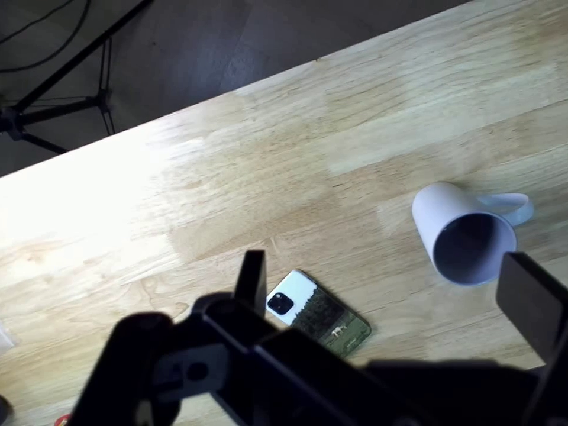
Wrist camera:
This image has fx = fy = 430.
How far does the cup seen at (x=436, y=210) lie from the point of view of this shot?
46.0 centimeters
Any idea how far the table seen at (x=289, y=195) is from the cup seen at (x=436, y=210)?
18.4 centimeters
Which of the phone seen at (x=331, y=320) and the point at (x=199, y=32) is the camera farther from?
The point at (x=199, y=32)
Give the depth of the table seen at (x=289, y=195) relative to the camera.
55.3 centimeters
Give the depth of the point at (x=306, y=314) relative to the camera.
60.2 centimeters
